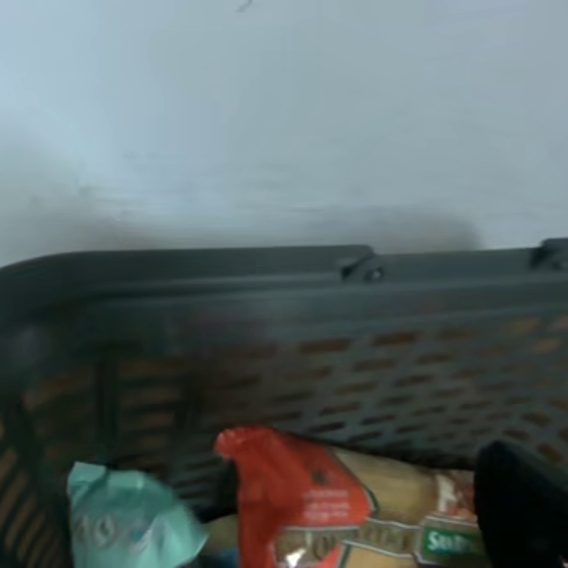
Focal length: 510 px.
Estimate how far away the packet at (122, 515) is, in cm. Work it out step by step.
Actual size ≈ 5.8 cm
Edge pixels: (71, 515), (193, 515)
Size in the image = 193 - 71 = 122 px
Distance = focal length · actual size / size in the image = 510 · 5.8 / 122 = 24.2 cm
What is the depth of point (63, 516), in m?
0.247
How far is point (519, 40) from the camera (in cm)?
33.5
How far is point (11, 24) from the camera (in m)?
0.263
